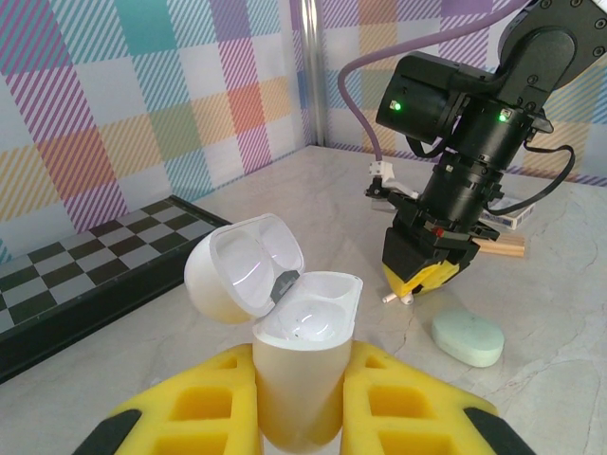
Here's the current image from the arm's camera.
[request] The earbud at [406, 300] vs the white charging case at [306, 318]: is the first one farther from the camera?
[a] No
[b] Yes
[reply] [b]
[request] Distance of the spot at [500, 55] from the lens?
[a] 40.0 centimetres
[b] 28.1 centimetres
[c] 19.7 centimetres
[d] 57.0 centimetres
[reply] [b]
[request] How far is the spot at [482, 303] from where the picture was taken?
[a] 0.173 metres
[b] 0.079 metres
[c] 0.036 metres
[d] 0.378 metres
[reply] [d]
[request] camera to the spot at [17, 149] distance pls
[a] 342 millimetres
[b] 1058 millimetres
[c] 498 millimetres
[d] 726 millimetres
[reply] [c]
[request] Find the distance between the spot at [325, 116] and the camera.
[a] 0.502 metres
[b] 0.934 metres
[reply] [b]
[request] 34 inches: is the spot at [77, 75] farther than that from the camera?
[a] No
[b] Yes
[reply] [a]
